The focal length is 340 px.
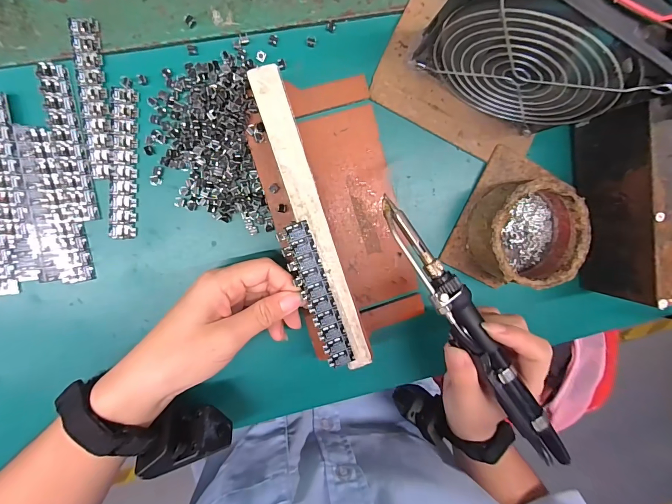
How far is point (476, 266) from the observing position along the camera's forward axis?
0.296 m

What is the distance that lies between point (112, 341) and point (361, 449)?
0.227 meters

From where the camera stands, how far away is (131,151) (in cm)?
25.2

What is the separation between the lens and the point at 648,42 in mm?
169

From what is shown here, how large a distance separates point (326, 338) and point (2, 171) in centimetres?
25.3

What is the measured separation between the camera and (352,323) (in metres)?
0.250

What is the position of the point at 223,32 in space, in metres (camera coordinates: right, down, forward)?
(-0.083, -0.162, 0.249)

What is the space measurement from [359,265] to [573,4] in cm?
19.7

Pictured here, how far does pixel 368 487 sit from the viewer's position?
0.252 meters

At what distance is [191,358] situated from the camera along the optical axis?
0.205m

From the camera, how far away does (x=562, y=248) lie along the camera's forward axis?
0.944 feet

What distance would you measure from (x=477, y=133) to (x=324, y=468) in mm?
300

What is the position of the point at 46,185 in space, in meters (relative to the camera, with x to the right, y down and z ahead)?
(-0.206, -0.048, 0.241)

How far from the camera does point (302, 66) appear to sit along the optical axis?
10.34 inches

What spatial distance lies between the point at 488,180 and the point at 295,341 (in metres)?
0.221

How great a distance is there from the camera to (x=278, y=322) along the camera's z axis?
0.814 ft

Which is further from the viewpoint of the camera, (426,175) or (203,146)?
(426,175)

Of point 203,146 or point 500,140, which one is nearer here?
point 203,146

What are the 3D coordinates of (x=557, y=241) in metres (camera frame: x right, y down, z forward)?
(0.193, -0.009, 0.295)

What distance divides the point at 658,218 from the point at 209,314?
314 millimetres

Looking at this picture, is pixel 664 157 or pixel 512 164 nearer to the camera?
pixel 664 157
